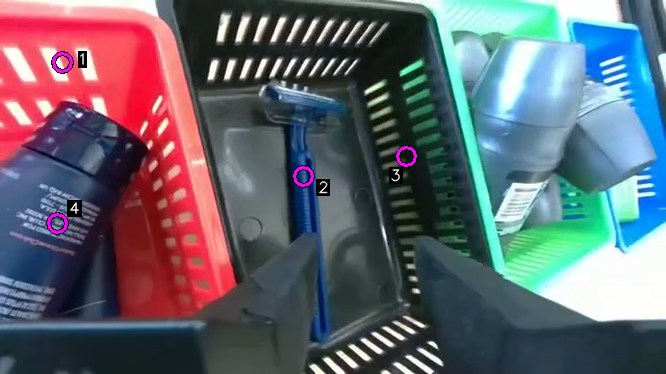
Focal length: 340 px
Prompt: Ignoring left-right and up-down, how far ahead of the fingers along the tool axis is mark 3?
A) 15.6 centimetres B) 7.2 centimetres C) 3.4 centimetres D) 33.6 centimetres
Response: B)

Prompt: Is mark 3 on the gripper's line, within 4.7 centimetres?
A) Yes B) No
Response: A)

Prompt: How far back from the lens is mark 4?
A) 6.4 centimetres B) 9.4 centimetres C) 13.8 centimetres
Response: B)

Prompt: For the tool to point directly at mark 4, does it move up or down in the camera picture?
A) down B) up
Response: B)

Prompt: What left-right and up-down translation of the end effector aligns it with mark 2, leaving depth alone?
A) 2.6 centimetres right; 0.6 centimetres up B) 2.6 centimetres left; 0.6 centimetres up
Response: B)

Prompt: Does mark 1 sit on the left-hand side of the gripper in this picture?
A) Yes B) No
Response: A)

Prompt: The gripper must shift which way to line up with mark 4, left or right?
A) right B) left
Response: B)

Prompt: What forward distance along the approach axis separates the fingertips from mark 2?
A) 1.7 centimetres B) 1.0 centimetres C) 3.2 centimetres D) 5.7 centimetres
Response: D)

